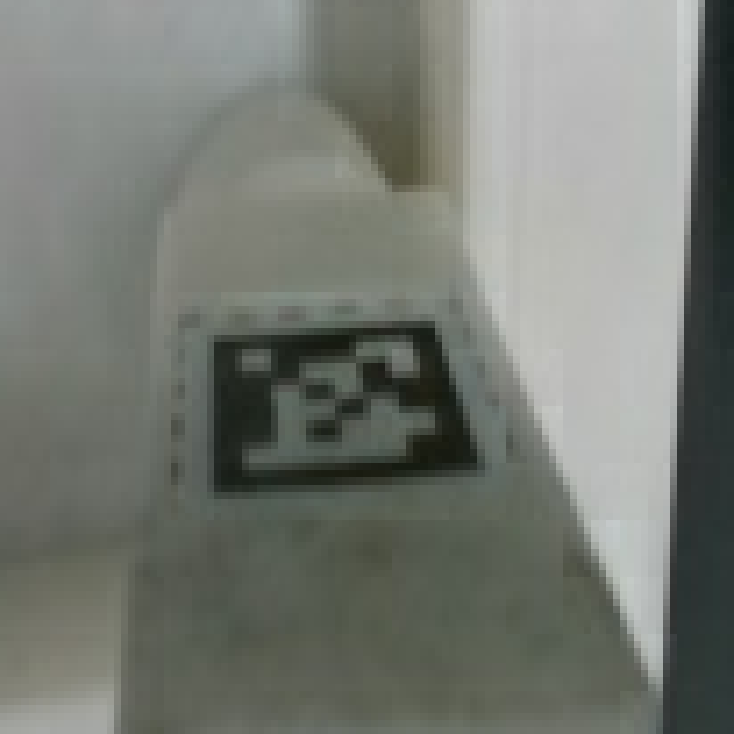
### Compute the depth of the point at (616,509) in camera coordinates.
0.144m

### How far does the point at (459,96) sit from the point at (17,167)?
0.059m

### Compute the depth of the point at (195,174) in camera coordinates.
0.146m

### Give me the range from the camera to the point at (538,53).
0.131m

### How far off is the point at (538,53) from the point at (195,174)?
0.045m

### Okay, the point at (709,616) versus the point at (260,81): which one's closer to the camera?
the point at (260,81)

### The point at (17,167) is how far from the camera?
0.148m

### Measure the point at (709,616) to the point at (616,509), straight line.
0.047m

